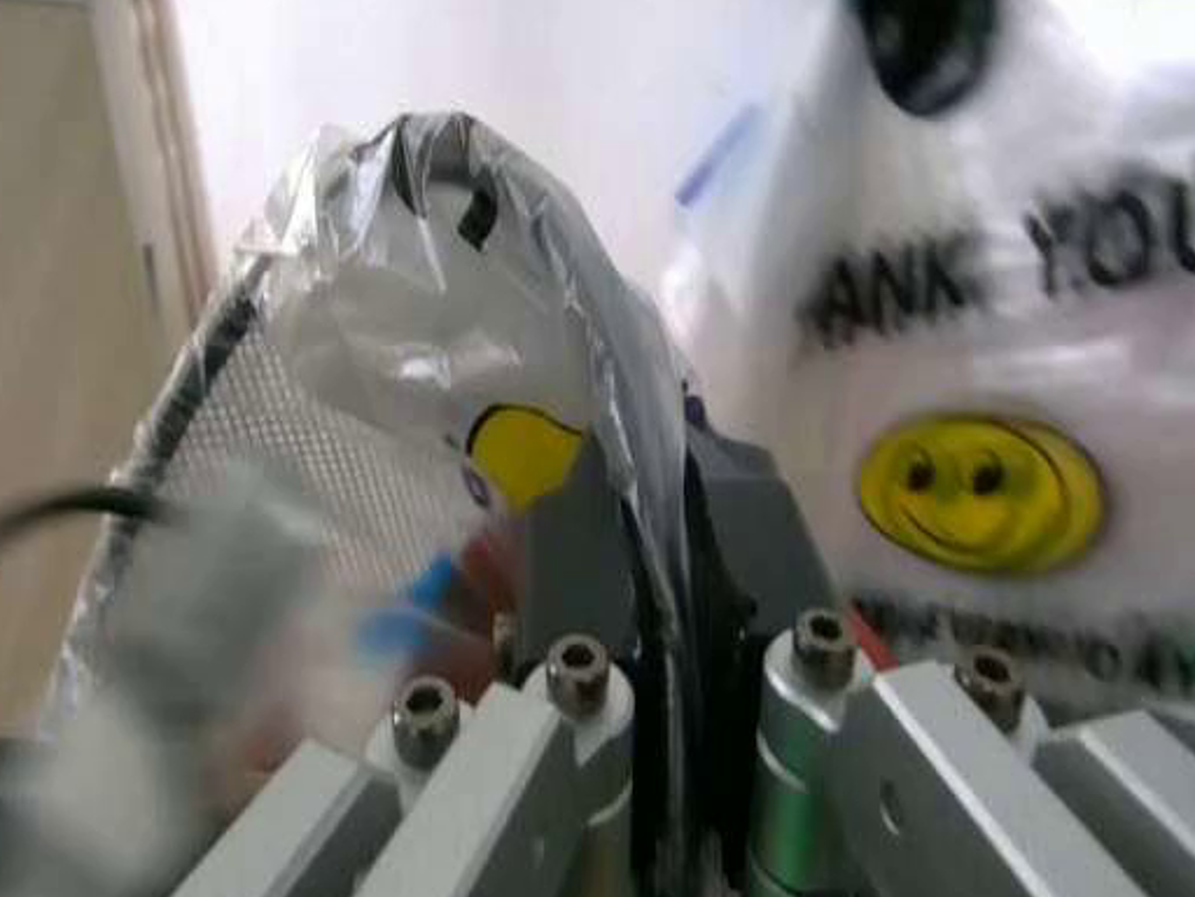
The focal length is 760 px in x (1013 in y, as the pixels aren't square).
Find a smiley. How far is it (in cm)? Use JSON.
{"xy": [969, 491], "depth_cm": 37.6}
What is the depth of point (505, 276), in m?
0.158
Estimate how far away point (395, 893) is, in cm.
6.3
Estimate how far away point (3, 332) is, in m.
1.765
